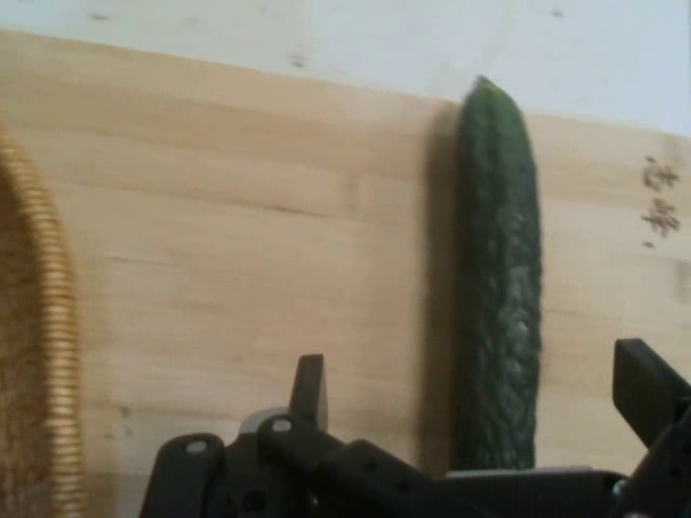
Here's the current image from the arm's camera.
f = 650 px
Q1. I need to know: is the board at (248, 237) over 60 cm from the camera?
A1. no

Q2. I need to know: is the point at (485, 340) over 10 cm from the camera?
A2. yes

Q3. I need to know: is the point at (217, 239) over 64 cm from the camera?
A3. no

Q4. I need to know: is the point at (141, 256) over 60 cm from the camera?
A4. no

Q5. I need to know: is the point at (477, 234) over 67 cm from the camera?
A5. no

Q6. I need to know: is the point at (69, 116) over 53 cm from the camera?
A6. no

